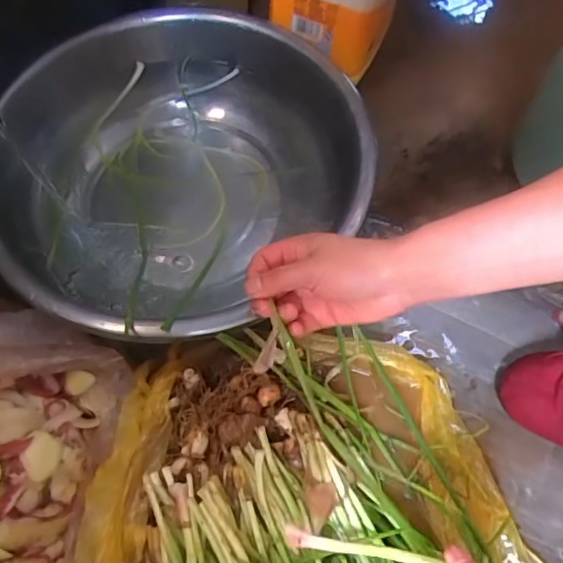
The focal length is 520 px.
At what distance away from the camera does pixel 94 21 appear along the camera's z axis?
0.561 m

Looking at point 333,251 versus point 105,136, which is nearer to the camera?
point 333,251

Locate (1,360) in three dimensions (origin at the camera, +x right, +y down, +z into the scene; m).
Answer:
(-0.228, 0.065, 0.415)

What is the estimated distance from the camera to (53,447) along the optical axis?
1.353 feet

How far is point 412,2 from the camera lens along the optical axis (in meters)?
1.050

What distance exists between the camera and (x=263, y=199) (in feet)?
1.910

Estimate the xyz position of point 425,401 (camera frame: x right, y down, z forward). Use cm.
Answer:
(14.0, 11.8, 51.1)

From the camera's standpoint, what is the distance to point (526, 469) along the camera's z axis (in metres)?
0.508

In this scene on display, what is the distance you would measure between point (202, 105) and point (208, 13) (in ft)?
0.325

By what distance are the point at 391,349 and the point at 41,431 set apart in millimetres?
329

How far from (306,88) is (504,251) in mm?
315

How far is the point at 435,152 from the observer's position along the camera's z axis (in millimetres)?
662

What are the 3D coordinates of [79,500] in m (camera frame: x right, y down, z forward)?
(-0.166, 0.179, 0.419)

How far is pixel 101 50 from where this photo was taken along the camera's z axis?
57.4cm

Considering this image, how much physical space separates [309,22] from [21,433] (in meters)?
0.525

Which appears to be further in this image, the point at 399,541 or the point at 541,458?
the point at 541,458

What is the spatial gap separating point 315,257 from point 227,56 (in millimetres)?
353

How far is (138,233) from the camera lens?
1.699 feet

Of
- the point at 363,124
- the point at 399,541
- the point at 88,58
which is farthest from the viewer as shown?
the point at 88,58

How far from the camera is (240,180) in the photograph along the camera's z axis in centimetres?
57.2

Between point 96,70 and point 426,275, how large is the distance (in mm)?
451

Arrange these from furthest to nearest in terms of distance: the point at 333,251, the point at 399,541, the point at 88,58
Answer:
1. the point at 88,58
2. the point at 399,541
3. the point at 333,251

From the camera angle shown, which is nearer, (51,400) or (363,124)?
(51,400)
